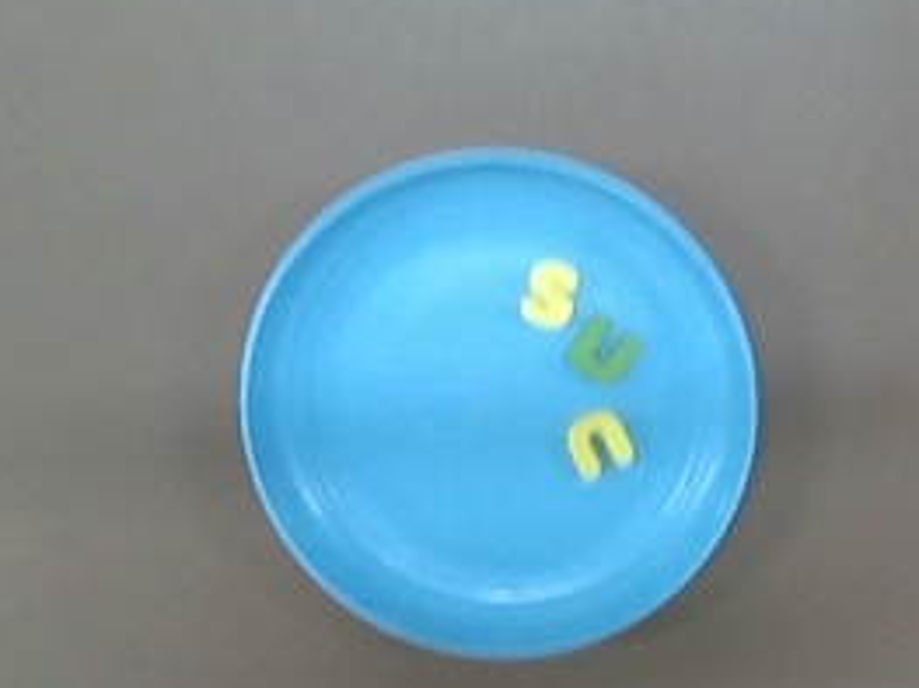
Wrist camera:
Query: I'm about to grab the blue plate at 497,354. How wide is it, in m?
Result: 0.195
